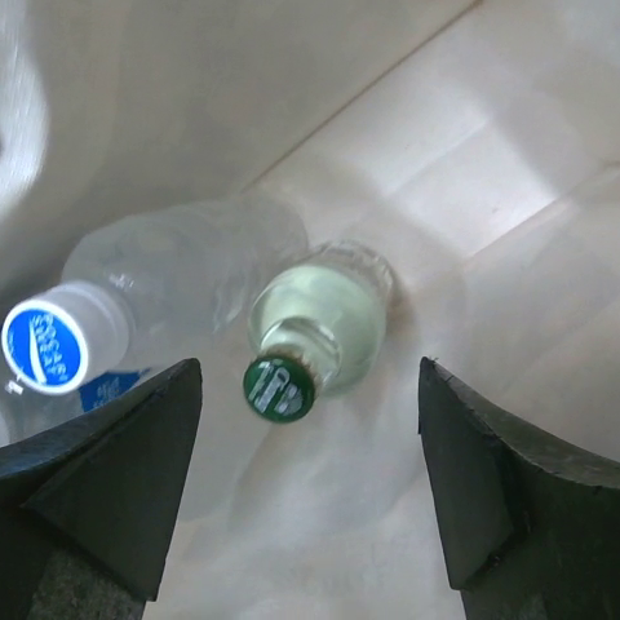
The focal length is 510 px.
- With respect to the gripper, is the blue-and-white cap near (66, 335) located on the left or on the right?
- I'd say left.
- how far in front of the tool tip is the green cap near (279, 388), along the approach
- Estimated 1.3 centimetres.
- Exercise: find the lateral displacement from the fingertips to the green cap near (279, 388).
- It comes to 1.1 centimetres left.
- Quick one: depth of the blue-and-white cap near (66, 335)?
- Its depth is about 14.6 centimetres.
